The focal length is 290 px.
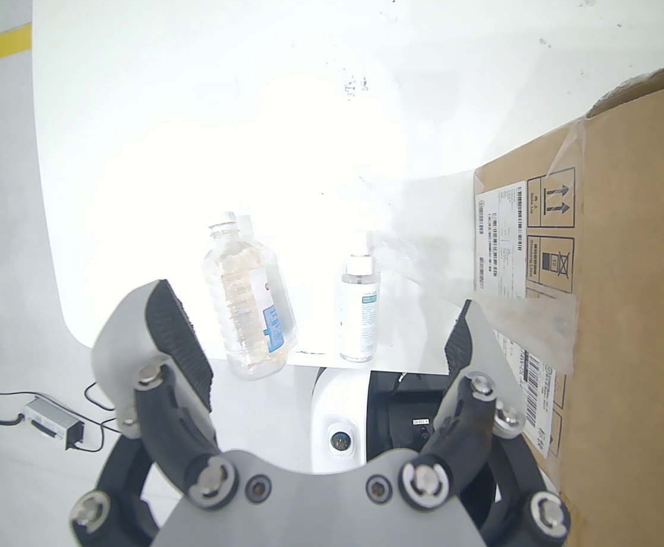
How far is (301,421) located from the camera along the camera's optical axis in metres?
1.05

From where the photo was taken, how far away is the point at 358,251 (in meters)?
0.31

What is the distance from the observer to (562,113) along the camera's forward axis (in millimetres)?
285

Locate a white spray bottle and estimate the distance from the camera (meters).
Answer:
(359, 312), 0.298 meters

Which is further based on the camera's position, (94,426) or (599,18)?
(94,426)

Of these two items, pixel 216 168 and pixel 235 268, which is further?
pixel 216 168

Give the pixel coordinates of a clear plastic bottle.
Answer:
[248,304]

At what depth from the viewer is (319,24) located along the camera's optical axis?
0.29 m

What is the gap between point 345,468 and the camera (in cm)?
66.0

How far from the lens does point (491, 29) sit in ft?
0.92

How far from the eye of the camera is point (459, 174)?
30.3 cm

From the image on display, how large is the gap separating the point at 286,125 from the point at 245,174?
0.232ft

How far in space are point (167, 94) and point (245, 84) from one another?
9.5cm

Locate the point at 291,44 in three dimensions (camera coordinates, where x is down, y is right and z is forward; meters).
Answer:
(-0.241, -0.043, 0.301)

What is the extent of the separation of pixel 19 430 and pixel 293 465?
1466 mm

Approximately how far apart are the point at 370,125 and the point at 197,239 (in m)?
0.24

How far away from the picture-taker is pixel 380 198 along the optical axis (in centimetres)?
31.5

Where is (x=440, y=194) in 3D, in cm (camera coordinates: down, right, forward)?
(-8.4, 11.5, 30.8)

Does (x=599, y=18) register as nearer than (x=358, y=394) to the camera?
Yes
